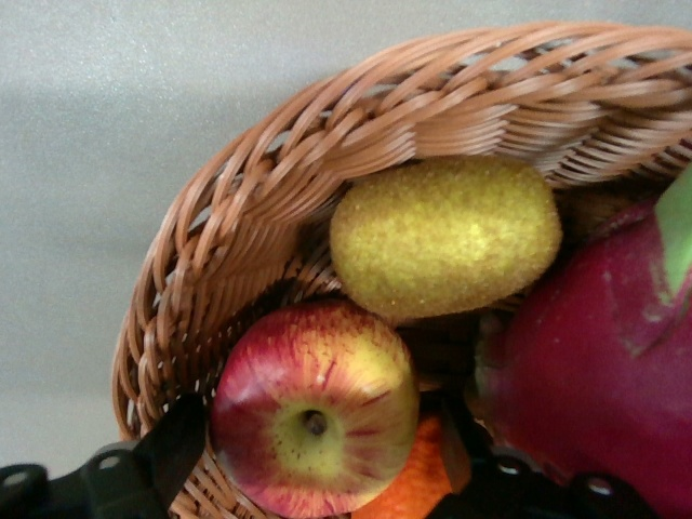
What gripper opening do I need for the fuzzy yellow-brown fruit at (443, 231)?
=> 0.044m
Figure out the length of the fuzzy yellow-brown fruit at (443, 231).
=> 0.064m
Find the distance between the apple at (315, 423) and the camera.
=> 0.129m
